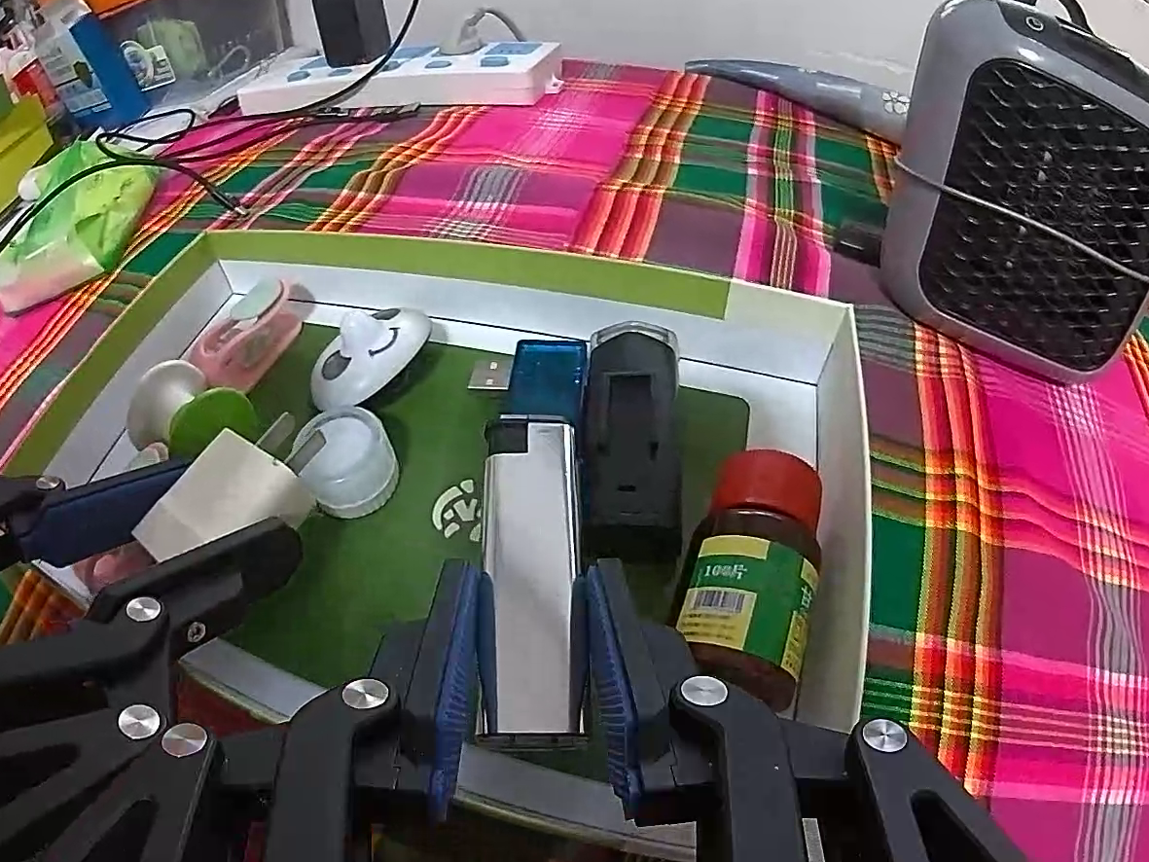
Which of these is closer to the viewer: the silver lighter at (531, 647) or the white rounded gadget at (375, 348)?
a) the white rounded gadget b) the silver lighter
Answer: b
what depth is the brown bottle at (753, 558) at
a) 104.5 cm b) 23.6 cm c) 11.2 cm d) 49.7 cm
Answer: c
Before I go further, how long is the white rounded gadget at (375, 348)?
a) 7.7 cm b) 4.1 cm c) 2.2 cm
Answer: b
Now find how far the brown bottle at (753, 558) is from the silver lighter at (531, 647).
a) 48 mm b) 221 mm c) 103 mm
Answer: a
